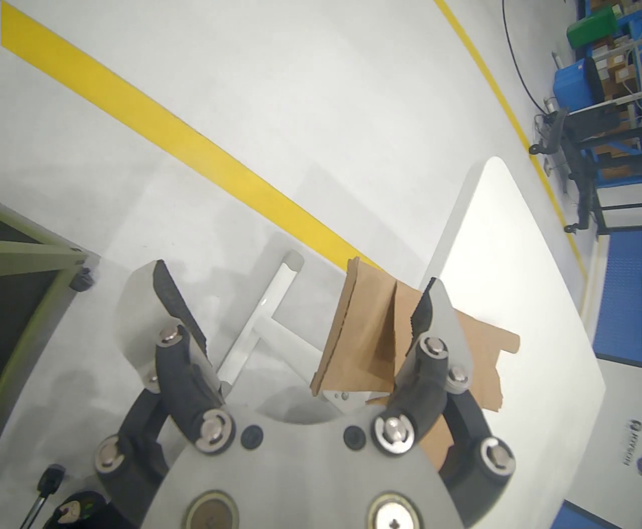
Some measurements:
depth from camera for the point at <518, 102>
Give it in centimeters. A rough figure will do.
153 centimeters
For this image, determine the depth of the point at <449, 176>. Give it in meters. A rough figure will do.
1.17 meters
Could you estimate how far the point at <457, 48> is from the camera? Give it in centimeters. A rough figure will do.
119 centimeters
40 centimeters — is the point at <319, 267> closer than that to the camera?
no
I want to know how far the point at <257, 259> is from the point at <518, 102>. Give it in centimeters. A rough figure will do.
211 centimeters
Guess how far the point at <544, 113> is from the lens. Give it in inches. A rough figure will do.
69 inches
